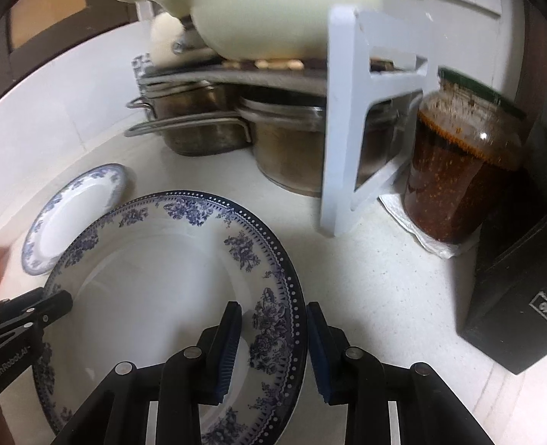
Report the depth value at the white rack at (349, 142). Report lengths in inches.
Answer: 4.7 in
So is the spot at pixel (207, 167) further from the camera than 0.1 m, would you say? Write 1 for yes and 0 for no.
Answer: 1
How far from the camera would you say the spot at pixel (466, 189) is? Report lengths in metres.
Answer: 0.133 m
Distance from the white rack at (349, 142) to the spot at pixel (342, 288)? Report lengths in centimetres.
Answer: 9.9 cm
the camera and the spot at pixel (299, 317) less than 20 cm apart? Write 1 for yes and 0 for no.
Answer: 1
